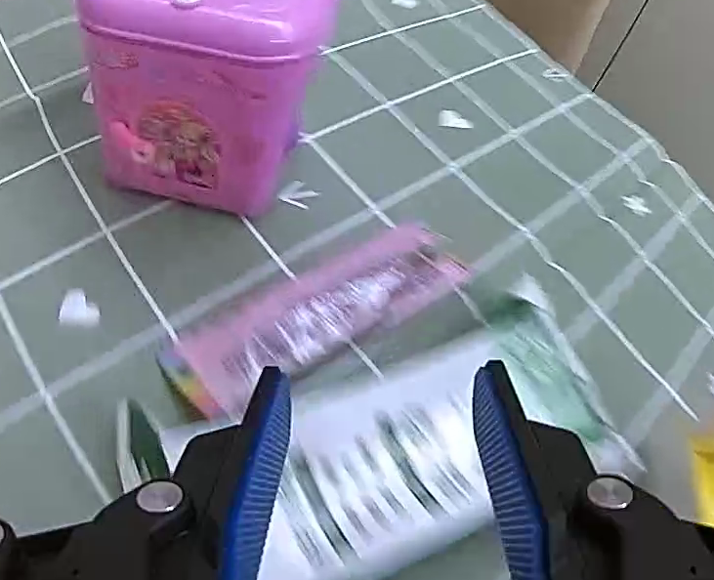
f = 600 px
Q: Can you measure the point at (670, 282) to the flattened green-and-white milk carton @ (385, 476)? In centimeters, please. A rough figure will do.
A: ~19 centimetres
Q: How much farther off is the point at (185, 294) than the point at (567, 469)? In centimeters, please. A rough figure will do.
A: ~12 centimetres
Q: From this vantage point, how far off is the flattened green-and-white milk carton @ (385, 476)? In centimeters, please. A rough figure will do.
A: ~16 centimetres
Q: Compare the depth of the point at (670, 282) and the point at (128, 106); which is closer to the camera?
A: the point at (128, 106)
Q: Could you estimate how far the point at (242, 352) is from the camera? In centimeters, please. A rough figure will do.
A: ~20 centimetres
Q: Does the point at (42, 374) or the point at (265, 263) sit farther from the camera?
A: the point at (265, 263)
